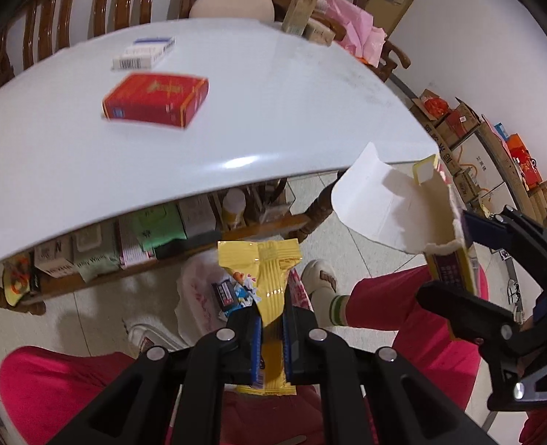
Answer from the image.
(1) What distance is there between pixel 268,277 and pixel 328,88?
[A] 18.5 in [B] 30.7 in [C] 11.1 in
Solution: C
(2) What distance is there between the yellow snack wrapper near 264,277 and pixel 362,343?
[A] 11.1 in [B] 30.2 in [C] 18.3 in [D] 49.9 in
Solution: B
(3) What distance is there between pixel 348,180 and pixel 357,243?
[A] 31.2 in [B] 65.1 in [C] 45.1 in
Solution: A
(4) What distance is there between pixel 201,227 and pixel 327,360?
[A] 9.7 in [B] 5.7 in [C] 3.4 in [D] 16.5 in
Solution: D
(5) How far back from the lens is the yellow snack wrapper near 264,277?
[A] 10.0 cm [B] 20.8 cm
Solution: A
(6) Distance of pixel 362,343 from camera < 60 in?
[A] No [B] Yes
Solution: B
